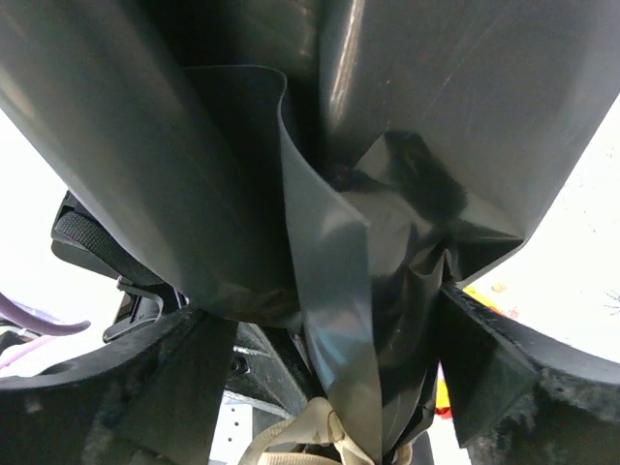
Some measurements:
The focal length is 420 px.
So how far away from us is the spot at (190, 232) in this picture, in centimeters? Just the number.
9.4

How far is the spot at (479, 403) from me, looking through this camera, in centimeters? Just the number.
9.8

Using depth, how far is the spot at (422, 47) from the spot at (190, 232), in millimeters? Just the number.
61

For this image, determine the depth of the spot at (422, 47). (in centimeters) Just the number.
7.8

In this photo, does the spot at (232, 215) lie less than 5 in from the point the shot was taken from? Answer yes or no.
Yes.

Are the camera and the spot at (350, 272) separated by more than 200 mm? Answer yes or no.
No.

